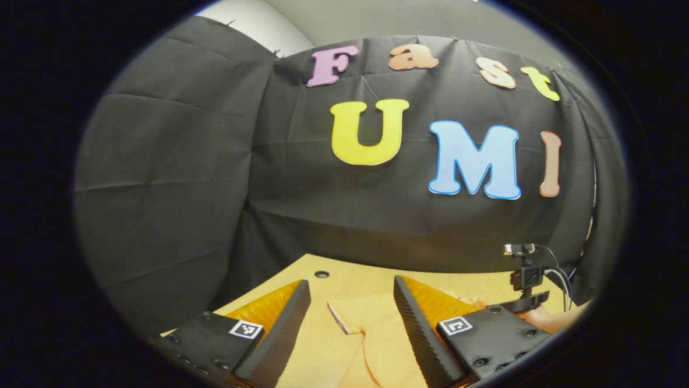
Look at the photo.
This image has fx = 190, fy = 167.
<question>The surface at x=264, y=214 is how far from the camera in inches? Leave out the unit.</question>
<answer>36.9</answer>
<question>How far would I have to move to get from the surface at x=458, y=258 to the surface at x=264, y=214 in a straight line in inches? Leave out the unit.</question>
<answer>38.3</answer>
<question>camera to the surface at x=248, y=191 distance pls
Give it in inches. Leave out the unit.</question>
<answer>39.0</answer>
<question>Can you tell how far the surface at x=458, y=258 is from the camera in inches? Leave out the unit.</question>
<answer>24.6</answer>
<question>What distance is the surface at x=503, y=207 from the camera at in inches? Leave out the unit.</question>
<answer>21.9</answer>
